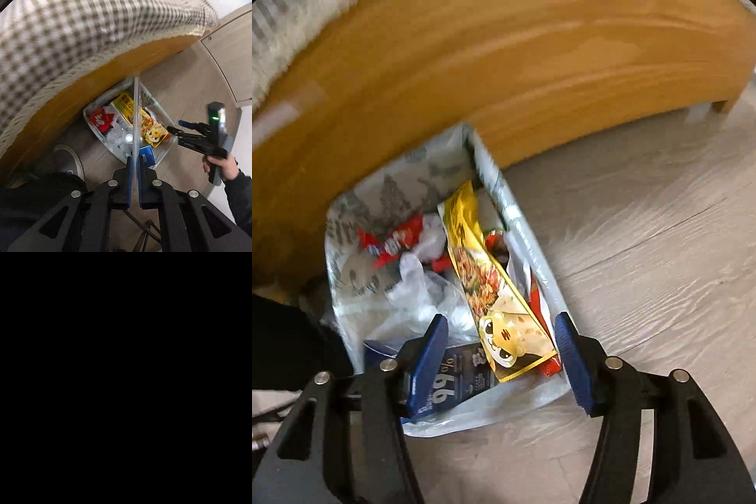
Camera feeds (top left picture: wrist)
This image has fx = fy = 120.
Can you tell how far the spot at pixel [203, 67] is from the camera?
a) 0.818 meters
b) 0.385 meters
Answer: a) 0.818 meters
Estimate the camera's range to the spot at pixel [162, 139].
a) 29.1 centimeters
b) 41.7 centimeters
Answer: b) 41.7 centimeters
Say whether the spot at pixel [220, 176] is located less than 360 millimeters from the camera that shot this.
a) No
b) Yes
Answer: b) Yes
